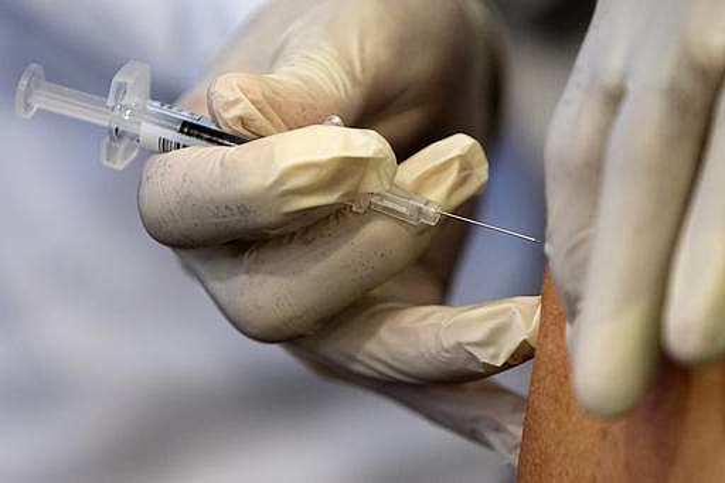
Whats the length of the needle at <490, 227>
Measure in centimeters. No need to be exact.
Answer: Estimated 2 cm.
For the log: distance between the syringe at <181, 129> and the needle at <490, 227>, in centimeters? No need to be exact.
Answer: They're about 7 cm apart.
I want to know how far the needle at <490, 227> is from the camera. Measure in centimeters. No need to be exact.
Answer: About 35 cm.
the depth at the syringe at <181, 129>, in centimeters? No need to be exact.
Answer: It's roughly 36 cm from the lens.
